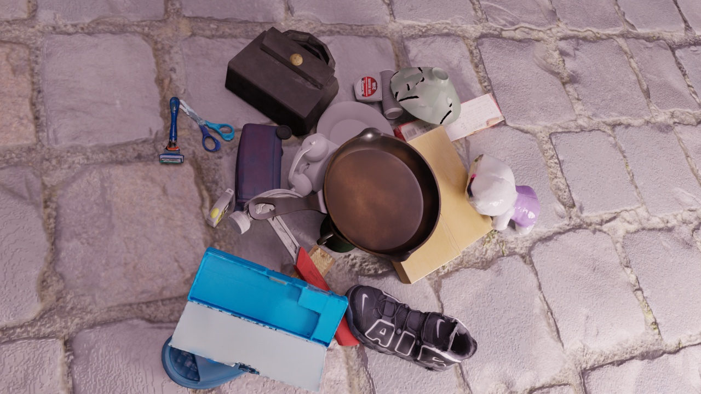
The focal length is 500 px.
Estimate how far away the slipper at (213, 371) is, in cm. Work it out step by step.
Edges: (169, 337), (256, 373)
Actual size parallel to the image plane ≈ 15.3 cm
Size in pixels = √((256 - 169)² + (373 - 337)²) = 94 px
Distance = focal length × actual size / size in pixels = 500 × 15.3 / 94 = 81.4 cm
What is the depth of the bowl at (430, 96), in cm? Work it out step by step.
Edges: (393, 96), (458, 96)
Actual size parallel to the image plane ≈ 13.8 cm
Size in pixels = 458 - 393 = 65 px
Distance = focal length × actual size / size in pixels = 500 × 13.8 / 65 = 106.2 cm
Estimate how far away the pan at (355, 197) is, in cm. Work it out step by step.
Edges: (255, 197), (421, 247)
Actual size parallel to the image plane ≈ 30.3 cm
Size in pixels = √((421 - 255)² + (247 - 197)²) = 173 px
Distance = focal length × actual size / size in pixels = 500 × 30.3 / 173 = 87.6 cm
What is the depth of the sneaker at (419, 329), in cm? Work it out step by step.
Edges: (345, 295), (477, 345)
Actual size parallel to the image plane ≈ 24.2 cm
Size in pixels = √((477 - 345)² + (345 - 295)²) = 141 px
Distance = focal length × actual size / size in pixels = 500 × 24.2 / 141 = 85.8 cm
